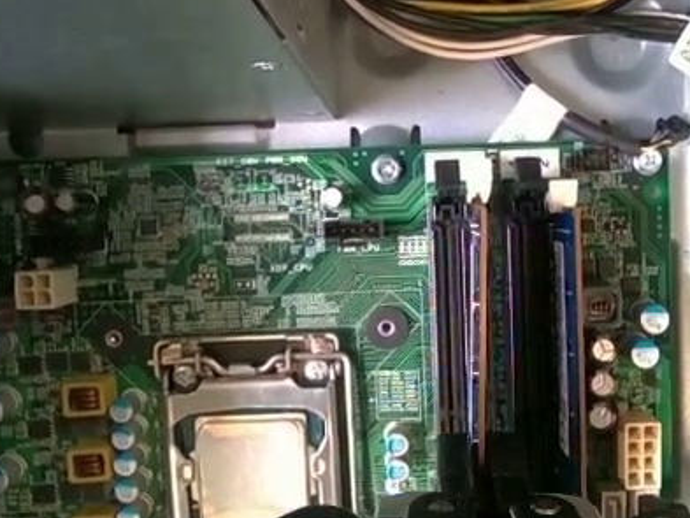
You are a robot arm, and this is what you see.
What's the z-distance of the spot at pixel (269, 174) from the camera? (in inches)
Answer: 7.6 inches.
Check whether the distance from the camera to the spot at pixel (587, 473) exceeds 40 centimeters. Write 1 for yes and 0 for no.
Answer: 0
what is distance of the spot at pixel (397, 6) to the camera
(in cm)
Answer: 17.6 centimeters.
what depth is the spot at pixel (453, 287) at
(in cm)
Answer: 16.7 centimeters.
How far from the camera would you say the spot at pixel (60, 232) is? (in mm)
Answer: 197 millimeters.
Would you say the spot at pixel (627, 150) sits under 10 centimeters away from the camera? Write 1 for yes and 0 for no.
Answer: 0
